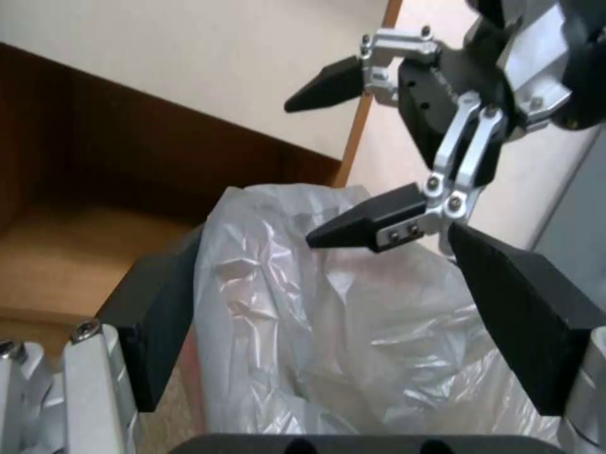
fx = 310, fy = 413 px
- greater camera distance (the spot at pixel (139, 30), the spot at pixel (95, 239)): spot at pixel (95, 239)
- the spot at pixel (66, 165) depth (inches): 21
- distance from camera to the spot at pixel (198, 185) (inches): 24
